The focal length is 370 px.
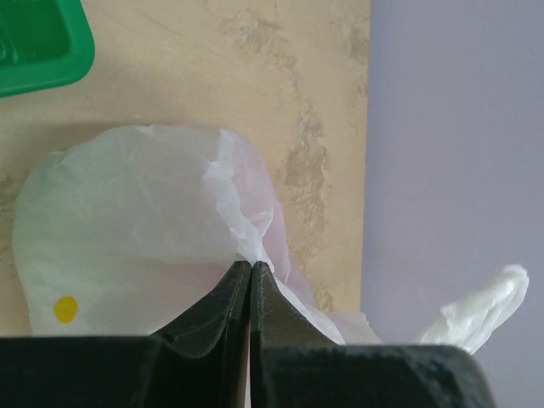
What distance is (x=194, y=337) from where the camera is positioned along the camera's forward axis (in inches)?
2.82

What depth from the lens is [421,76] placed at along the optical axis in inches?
18.99

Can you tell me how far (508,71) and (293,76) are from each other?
257 mm

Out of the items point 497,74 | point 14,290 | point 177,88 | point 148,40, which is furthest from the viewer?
point 497,74

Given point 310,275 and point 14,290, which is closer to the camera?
point 14,290

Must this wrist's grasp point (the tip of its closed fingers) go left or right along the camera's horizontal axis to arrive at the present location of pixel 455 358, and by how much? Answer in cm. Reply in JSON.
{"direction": "right", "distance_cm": 2.5}

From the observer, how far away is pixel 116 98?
243 millimetres

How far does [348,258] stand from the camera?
518 mm

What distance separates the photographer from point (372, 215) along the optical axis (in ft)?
1.793

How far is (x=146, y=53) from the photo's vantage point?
256 mm

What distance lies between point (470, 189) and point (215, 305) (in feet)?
1.506

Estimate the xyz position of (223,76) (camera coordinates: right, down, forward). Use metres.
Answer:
(-0.041, -0.108, 0.311)

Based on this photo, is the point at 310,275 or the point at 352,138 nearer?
the point at 310,275

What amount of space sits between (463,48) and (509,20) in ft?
0.170

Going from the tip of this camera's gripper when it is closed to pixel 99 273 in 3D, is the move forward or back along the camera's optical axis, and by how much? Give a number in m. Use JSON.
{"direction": "forward", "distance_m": 0.029}

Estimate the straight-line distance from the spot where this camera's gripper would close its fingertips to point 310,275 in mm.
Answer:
310

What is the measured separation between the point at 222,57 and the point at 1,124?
6.80 inches

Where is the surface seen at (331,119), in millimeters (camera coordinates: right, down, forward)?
(71, -102, 443)

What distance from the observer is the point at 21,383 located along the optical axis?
0.030m

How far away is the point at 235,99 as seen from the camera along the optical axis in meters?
0.324

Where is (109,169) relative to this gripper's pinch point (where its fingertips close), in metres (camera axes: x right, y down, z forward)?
(-0.076, -0.043, 0.041)

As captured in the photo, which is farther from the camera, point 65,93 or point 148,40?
point 148,40

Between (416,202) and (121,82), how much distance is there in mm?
409

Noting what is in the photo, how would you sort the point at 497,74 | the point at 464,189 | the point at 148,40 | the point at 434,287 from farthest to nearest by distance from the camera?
the point at 434,287 → the point at 464,189 → the point at 497,74 → the point at 148,40

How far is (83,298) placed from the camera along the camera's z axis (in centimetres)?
17.6

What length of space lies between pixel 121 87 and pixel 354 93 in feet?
1.054

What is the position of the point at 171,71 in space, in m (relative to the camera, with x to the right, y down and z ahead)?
(-0.075, -0.099, 0.272)
